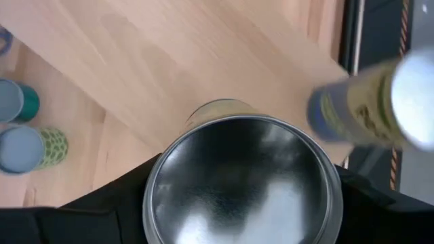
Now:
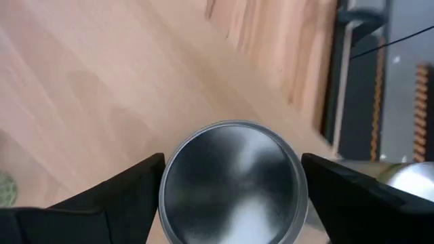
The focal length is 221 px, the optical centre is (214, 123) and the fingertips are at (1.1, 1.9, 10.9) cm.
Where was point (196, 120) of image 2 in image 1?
[220, 54]
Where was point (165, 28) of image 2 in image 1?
out of view
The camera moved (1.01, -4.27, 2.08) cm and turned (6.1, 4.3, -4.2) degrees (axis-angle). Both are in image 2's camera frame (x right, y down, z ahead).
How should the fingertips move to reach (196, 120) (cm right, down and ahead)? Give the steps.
Same point in image 1: (220, 54)
Lens distortion: small
Corrected for the turn = (220, 54) rotated by (-6.1, -4.3, 4.2) degrees = (208, 79)
Disparity in y = 79 - 120 = -41 px
Pixels from centre = 79 - 123 = -44 px
Depth = (focal length × move down - pixels from centre × move ahead) / disparity = (221 × (-4.27) - (-44) × 2.08) / (-41) = (-943.67 - (-91.52)) / (-41) = -852.15 / (-41) = 20.8 cm
Right of the camera = (x - centre x) × depth / focal length = (196 - 214) × 20.8 / 221 = -1.7 cm
Down from the camera = (y - centre y) × depth / focal length = (120 - 123) × 20.8 / 221 = -0.3 cm
Offset = (right, down, depth) - fingertips = (-1.7, -0.3, 20.8) - (1.1, 1.9, 10.9) = (-2.8, -2.2, 9.9) cm
Is that point where the fingertips would close? no
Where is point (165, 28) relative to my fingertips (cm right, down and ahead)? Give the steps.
Same point in image 1: out of view, so can't triangulate
Estimated depth ≈ 21.4 cm
Right of the camera = (x - centre x) × depth / focal length = (165 - 214) × 21.4 / 221 = -4.7 cm
Down from the camera = (y - centre y) × depth / focal length = (28 - 123) × 21.4 / 221 = -9.2 cm
Offset = (right, down, depth) - fingertips = (-4.7, -9.2, 21.4) - (1.1, 1.9, 10.9) = (-5.8, -11.1, 10.5) cm
Is that point where the fingertips would close? no
